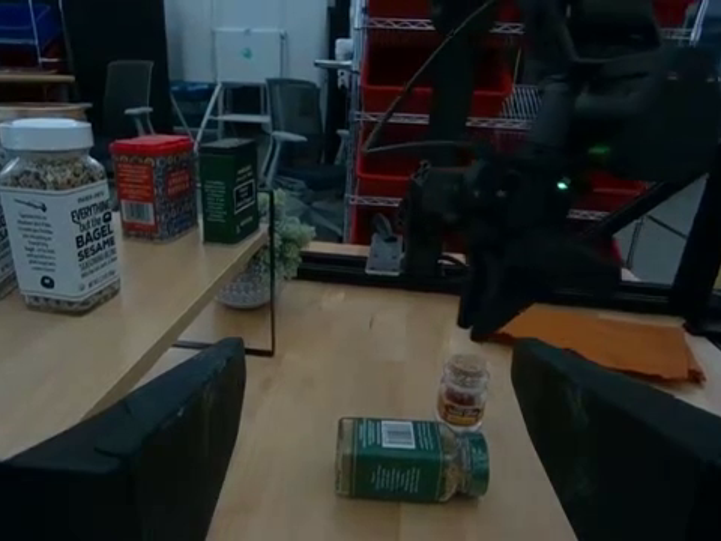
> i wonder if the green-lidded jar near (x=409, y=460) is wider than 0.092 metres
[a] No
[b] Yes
a
